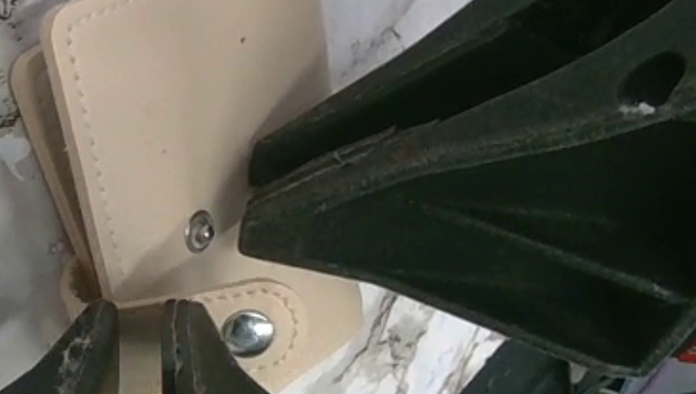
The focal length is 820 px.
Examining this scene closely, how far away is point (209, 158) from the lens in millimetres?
166

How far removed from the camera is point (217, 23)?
0.16 m

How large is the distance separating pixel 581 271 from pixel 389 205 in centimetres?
4.1

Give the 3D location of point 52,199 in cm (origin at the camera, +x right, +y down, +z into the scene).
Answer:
(-5.7, 0.0, 15.2)

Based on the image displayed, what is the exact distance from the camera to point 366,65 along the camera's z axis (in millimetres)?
237

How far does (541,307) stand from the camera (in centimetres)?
16.8

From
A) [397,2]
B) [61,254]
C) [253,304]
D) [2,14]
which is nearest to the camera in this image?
[2,14]

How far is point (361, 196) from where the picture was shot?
0.15 m

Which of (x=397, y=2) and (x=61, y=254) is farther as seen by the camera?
(x=397, y=2)

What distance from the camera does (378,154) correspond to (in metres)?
0.15

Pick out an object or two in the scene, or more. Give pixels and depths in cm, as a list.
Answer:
- card holder [190,112]: 16.0 cm

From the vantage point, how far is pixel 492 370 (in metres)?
0.37

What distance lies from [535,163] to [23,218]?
92mm

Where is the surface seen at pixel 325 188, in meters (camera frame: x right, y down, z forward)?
(-0.005, -0.002, 0.153)

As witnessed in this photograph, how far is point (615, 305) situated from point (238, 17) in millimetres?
92

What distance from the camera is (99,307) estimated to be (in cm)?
13.4

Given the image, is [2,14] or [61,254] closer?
[2,14]

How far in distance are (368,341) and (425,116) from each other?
0.12 m
